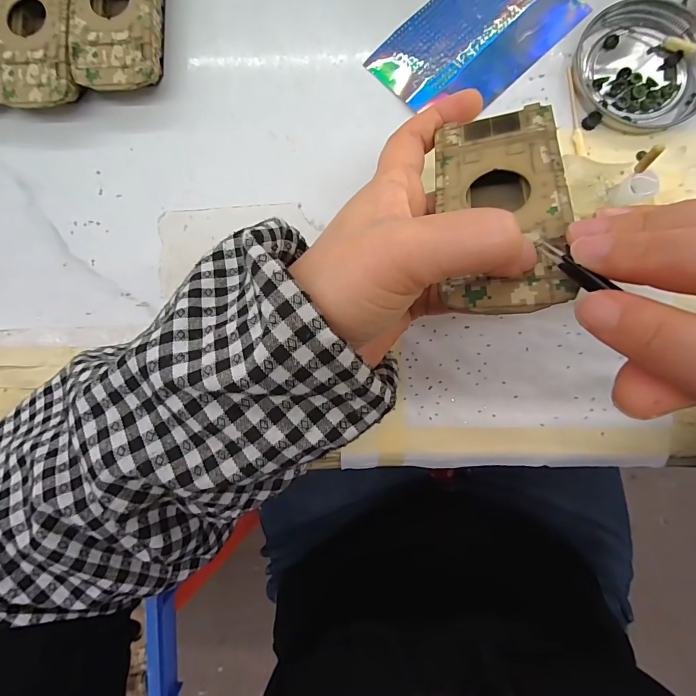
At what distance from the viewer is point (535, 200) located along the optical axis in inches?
5.56

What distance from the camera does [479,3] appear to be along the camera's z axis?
212 millimetres

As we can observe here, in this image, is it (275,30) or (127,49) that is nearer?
(127,49)

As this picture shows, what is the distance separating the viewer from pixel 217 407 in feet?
0.419

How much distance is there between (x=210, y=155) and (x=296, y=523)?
1.182 ft

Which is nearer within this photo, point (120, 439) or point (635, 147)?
point (120, 439)

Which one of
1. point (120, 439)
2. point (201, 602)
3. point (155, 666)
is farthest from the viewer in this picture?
point (201, 602)

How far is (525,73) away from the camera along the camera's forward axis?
0.216 metres

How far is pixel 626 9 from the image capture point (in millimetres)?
210

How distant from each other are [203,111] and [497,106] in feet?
0.609

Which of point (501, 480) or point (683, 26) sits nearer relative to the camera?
point (683, 26)

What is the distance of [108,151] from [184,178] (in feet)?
0.173

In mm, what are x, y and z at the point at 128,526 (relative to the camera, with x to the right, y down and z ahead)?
(-85, 68, 148)

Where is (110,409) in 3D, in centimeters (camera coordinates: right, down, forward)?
(-8.8, 2.2, 13.8)

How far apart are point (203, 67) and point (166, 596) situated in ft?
1.850

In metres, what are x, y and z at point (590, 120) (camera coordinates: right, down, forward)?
(0.145, -0.137, 0.211)

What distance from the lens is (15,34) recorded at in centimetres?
20.2

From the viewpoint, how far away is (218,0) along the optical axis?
0.221 meters

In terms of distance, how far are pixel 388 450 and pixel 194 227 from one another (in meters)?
0.180

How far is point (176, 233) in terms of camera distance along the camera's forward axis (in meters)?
0.224

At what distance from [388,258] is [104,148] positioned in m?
0.226

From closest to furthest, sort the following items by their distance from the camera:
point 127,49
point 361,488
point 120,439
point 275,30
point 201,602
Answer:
1. point 120,439
2. point 127,49
3. point 275,30
4. point 361,488
5. point 201,602

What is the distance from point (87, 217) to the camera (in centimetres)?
22.6
